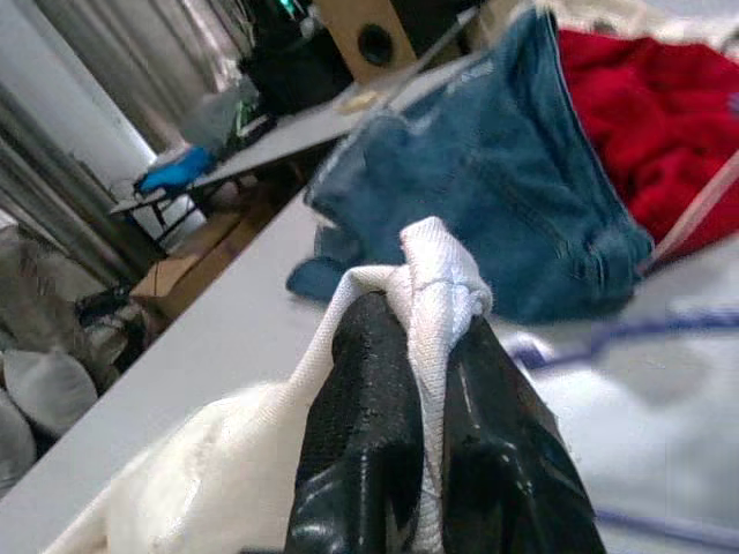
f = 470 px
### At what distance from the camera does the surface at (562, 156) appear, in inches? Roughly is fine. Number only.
14

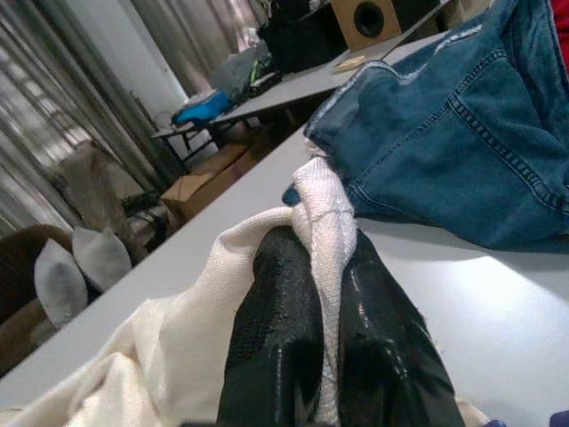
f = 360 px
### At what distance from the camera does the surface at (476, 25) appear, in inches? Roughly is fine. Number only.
17

